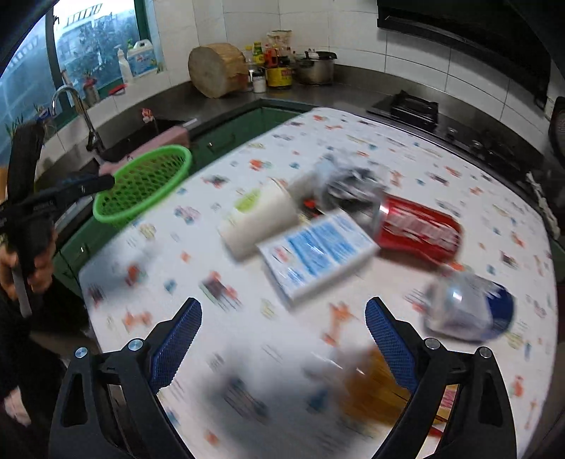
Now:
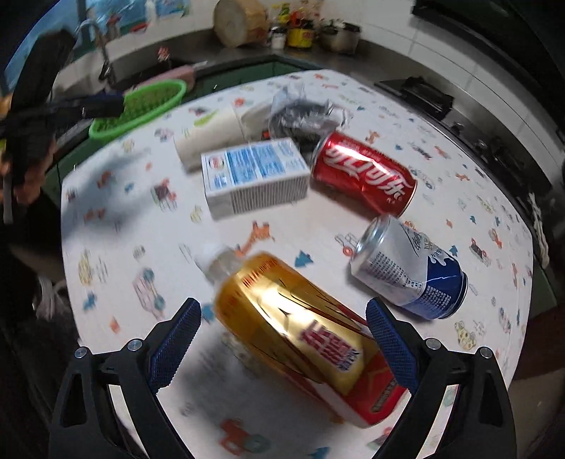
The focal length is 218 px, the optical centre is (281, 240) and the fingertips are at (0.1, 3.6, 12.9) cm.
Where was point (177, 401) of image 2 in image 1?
out of view
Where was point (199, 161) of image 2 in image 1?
[254, 250]
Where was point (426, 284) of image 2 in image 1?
[491, 319]
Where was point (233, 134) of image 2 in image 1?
[287, 217]
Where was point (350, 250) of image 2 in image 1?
[419, 305]
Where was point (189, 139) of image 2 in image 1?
[238, 227]
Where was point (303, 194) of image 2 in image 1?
[368, 264]
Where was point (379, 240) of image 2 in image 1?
[455, 300]
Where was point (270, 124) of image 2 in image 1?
[319, 197]
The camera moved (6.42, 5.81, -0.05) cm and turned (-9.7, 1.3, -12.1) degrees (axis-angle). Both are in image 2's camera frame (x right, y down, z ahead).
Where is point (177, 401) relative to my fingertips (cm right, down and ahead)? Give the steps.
Same point in image 1: out of view, so can't triangulate
Estimated depth ~ 13.4 cm
Right of the camera ~ -9.1 cm
Down from the camera ~ 14.0 cm
Offset = (right, down, depth) - fingertips = (-9.1, 14.0, 13.4) - (0.1, 3.6, 12.9) = (-9.2, 10.4, 0.5) cm
Between the fingers? no
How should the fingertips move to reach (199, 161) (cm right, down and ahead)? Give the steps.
Same point in image 1: (254, 250)
Lens distortion: too large to triangulate
Estimated depth ~ 24.1 cm
Right of the camera ~ -10.0 cm
Down from the camera ~ -9.7 cm
Offset = (right, down, depth) - fingertips = (-10.0, -9.7, 24.1) - (0.1, 3.6, 12.9) = (-10.1, -13.3, 11.2) cm
Between the fingers? no
